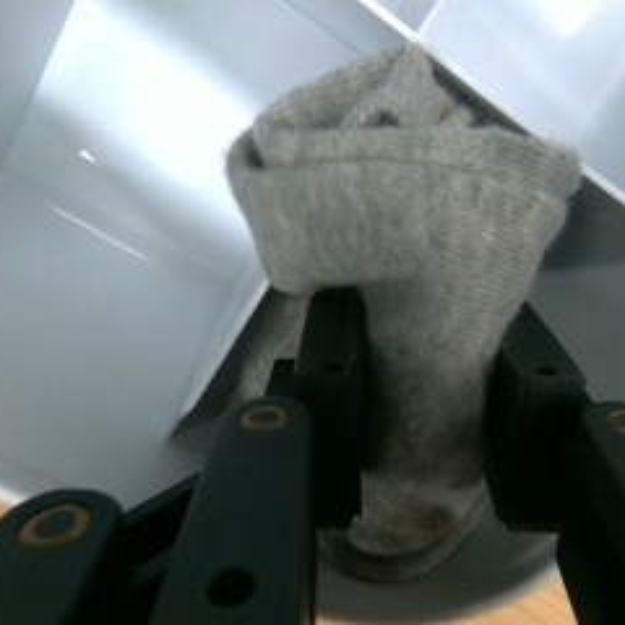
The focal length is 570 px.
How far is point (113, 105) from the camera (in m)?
0.13
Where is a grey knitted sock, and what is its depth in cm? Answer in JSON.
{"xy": [402, 201], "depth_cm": 7.8}
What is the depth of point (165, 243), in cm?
14.0
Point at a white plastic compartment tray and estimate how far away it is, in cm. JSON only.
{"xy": [40, 279], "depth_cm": 11.3}
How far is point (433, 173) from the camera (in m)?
0.08
